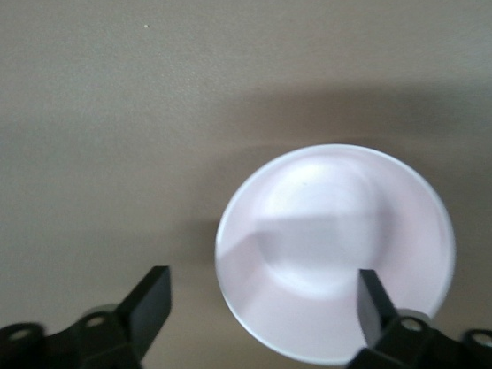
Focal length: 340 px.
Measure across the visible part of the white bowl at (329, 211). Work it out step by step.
Real size ≈ 12.3 cm
Opposite edges: (228, 304), (435, 194)
Apparent size = √((435 − 228)² + (304 − 194)²) = 234 px
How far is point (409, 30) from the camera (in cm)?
19.3
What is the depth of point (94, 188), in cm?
20.9
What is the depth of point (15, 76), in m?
0.20
